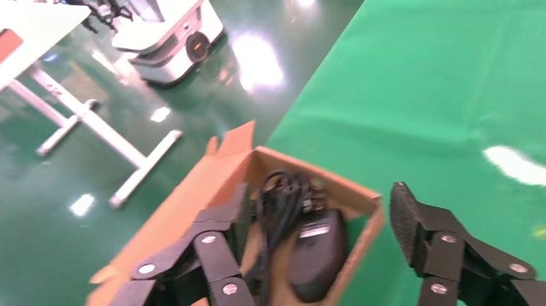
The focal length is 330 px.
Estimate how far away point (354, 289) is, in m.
0.34
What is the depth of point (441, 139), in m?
0.40
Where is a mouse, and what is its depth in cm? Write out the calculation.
Pixel: (318, 255)
Endpoints: (307, 302), (332, 209)
Size in the image = sqrt((332 - 307)**2 + (302 - 209)**2) = 96 px
Actual size ~ 10.1 cm
Depth = focal length * actual size / size in the image = 330 * 10.1 / 96 = 34.7 cm
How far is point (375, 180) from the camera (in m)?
0.40
